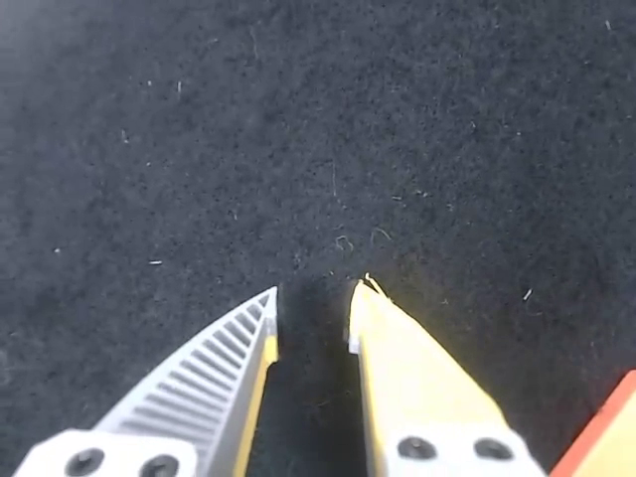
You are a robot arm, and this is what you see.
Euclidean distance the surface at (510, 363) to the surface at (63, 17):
16.9 centimetres
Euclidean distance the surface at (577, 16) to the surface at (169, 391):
16.4 centimetres
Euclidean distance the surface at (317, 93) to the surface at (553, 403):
12.2 centimetres
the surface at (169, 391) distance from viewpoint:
8.9 centimetres
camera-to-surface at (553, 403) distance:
14.4 centimetres
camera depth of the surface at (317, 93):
13.7 centimetres
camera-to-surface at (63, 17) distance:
13.1 centimetres
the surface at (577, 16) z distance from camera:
14.7 centimetres
